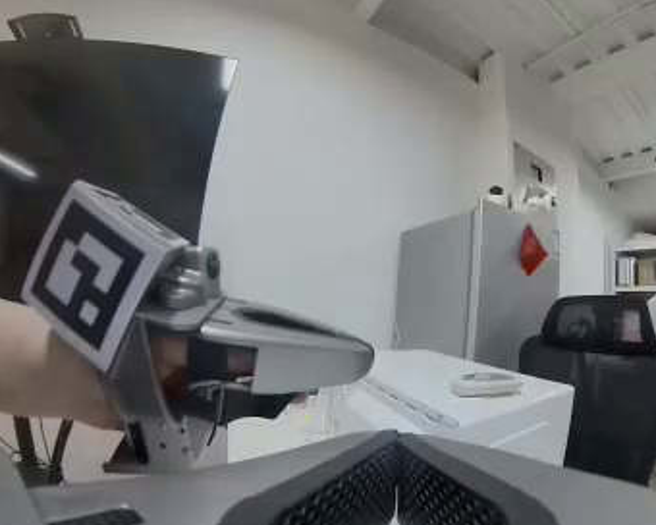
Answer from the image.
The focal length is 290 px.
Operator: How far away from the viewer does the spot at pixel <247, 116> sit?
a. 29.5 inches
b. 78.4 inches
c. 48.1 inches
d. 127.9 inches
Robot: c
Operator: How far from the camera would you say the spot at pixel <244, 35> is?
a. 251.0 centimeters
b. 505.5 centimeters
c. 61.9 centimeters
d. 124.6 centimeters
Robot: d
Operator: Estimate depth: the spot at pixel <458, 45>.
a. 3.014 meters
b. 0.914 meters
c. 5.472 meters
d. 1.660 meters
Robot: d
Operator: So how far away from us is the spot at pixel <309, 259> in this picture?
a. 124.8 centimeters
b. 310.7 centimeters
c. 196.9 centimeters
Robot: a
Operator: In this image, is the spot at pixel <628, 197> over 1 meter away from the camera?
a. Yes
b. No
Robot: a
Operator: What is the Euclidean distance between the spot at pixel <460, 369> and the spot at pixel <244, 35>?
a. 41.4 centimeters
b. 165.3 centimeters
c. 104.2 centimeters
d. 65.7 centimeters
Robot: b
